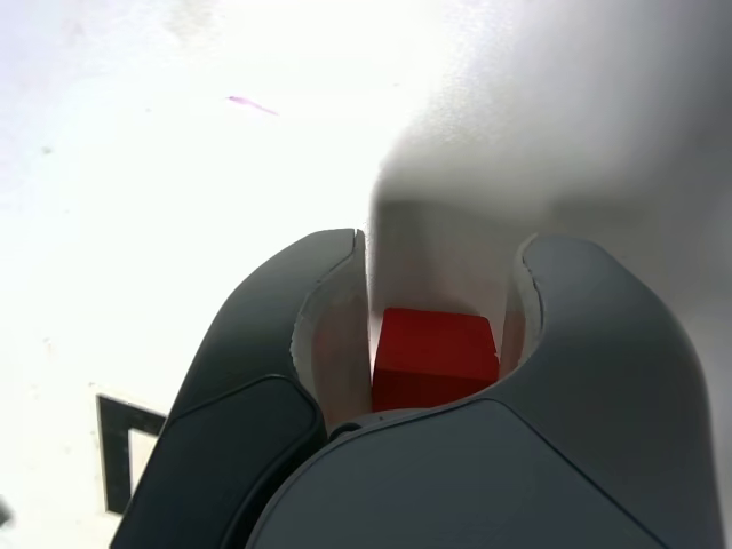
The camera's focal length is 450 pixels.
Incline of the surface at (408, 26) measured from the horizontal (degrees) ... 0°
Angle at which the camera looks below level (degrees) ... 64°
